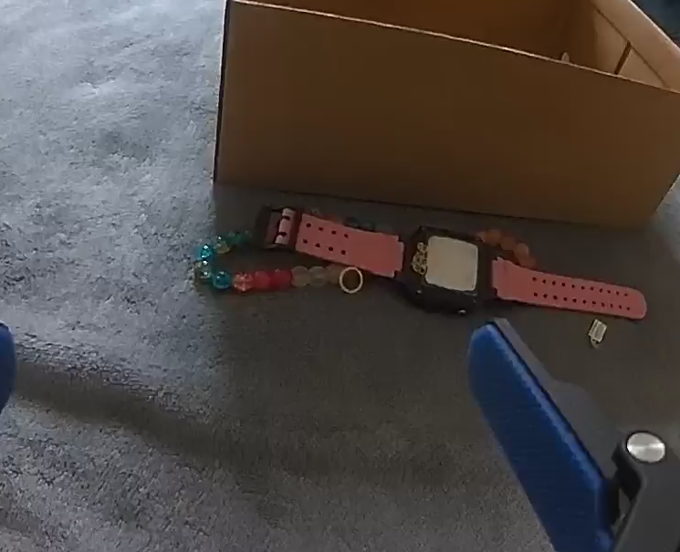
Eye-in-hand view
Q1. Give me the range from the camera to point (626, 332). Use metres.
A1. approximately 0.290 metres

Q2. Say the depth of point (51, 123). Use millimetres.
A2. approximately 302 millimetres

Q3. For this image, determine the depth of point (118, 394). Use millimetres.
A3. approximately 210 millimetres

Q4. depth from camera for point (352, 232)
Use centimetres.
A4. approximately 28.2 centimetres

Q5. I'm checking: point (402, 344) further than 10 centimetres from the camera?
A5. yes

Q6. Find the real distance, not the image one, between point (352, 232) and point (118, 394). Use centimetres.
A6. approximately 13.8 centimetres

